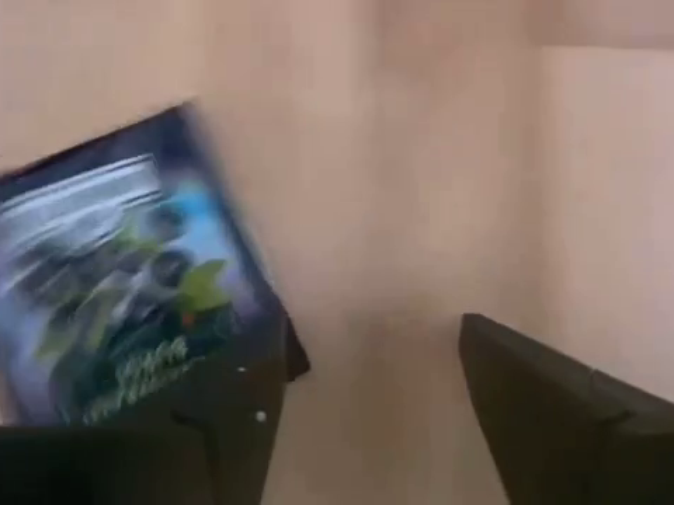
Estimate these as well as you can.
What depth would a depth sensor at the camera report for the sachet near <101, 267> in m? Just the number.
0.115
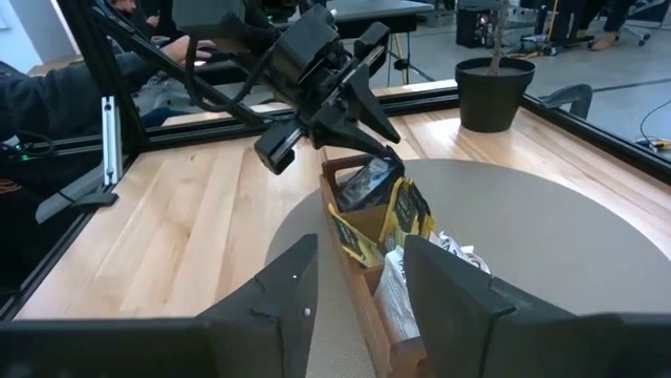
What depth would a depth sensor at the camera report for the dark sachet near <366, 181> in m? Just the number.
0.356
